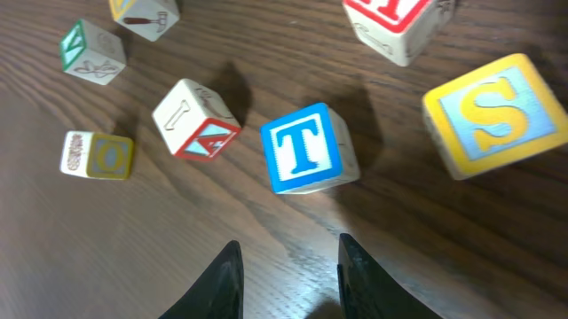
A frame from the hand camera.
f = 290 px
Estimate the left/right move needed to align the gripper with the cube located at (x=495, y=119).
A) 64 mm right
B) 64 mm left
A
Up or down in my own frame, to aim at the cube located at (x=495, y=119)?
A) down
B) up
B
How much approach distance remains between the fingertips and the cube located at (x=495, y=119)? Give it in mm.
11 mm
